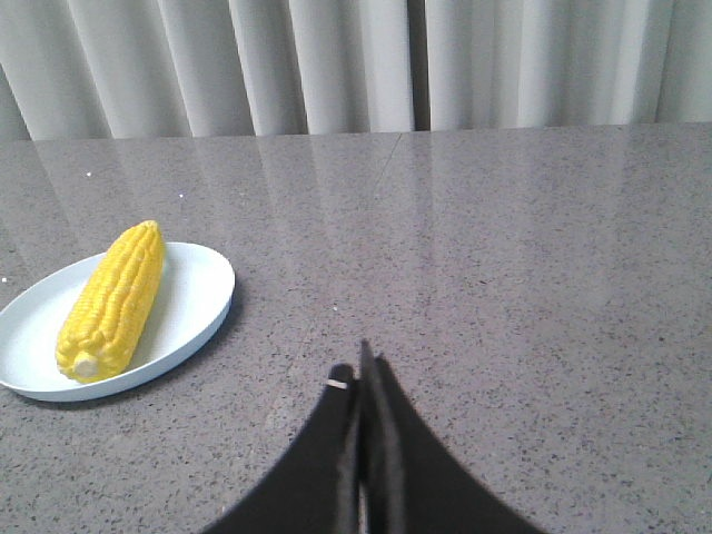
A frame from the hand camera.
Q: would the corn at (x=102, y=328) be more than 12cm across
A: no
